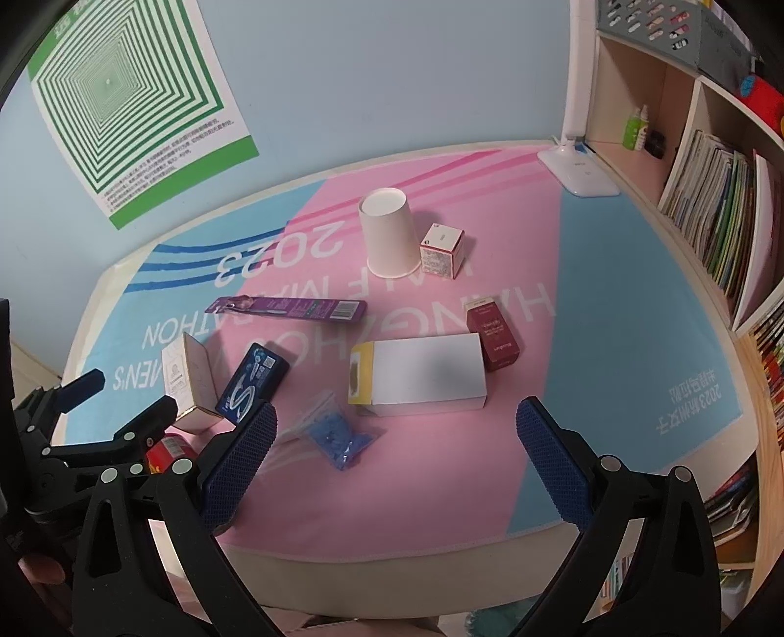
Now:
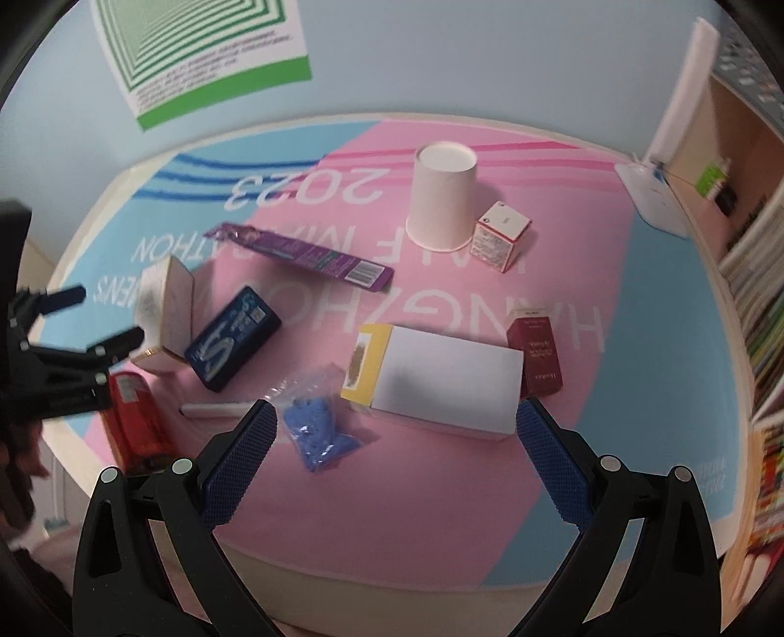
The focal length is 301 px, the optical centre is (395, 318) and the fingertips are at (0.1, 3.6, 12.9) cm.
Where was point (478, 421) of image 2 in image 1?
[458, 392]
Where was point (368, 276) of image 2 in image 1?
[348, 312]
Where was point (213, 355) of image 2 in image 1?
[241, 402]
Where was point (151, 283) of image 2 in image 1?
[172, 359]
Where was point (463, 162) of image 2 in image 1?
[396, 203]
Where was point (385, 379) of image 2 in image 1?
[378, 381]
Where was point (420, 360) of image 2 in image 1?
[400, 360]
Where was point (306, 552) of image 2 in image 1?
[352, 541]
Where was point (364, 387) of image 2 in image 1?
[363, 391]
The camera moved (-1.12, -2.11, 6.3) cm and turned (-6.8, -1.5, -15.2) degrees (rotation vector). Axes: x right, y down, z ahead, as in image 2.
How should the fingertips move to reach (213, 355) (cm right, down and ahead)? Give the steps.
Match in image 1: (241, 402)
Lens distortion: noticeable, but triangulation still works here
With the camera's turn undone = (241, 402) rotated by (6.8, 1.5, 15.2) degrees = (242, 324)
Parallax in y = 324 - 355 = -31 px
Pixels from centre = 324 - 318 = 6 px
Depth = (focal length × move down - pixels from centre × move ahead) / parallax = (301 × (-2.11) - 6 × 6.3) / (-31) = (-635.11 - 37.8) / (-31) = -672.91 / (-31) = 21.7 cm
Right of the camera ≈ -15.2 cm
Down from the camera ≈ 3.1 cm
Offset = (right, down, depth) - fingertips = (-15.2, 3.1, 21.7) - (0.1, 3.6, 12.9) = (-15.3, -0.5, 8.8) cm
Between the fingers? no
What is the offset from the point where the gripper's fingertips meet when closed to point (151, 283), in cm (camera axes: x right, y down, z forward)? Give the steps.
Match in image 1: (172, 359)
Lens distortion: too large to triangulate
Depth by eye ≈ 22.2 cm
Right of the camera ≈ -24.1 cm
Down from the camera ≈ -3.4 cm
Offset = (right, down, depth) - fingertips = (-24.1, -3.4, 22.2) - (0.1, 3.6, 12.9) = (-24.2, -7.0, 9.3) cm
Between the fingers? no
